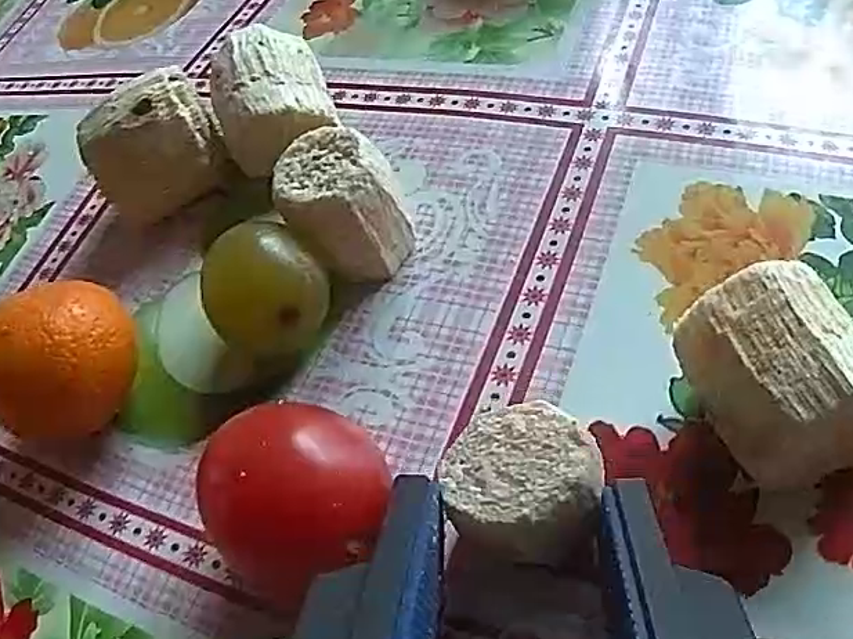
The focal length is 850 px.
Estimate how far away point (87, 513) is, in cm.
14.7
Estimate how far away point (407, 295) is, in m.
0.172
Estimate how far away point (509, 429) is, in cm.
12.7
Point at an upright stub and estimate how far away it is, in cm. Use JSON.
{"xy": [524, 498], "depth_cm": 11.8}
